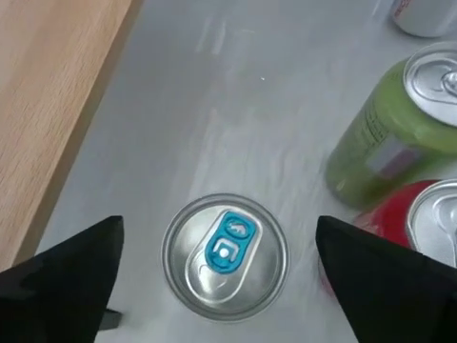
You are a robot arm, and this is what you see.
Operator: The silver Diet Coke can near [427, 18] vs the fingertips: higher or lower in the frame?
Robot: higher
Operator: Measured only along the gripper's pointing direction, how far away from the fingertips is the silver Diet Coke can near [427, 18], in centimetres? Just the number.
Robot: 22.8
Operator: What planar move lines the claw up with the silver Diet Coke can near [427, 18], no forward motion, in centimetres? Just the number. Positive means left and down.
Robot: (-21.5, -9.6)
